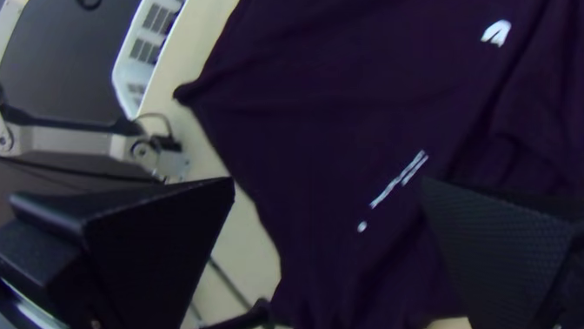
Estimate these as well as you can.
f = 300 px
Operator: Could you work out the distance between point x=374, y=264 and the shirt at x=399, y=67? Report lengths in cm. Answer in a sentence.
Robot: They're about 22 centimeters apart.
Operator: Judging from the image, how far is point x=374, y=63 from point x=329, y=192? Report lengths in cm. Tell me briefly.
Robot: Around 16 centimeters, point to point.
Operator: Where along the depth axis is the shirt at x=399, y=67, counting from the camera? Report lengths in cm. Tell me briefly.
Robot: Approximately 31 centimeters.
